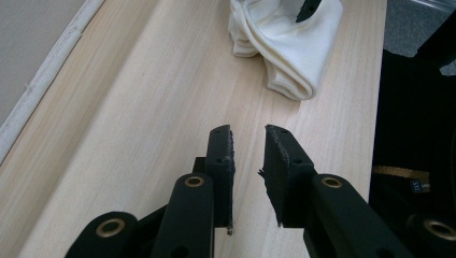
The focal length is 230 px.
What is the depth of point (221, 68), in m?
0.172
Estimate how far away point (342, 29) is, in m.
0.195
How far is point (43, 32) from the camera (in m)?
0.143
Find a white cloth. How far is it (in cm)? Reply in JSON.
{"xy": [294, 45], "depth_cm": 16.4}
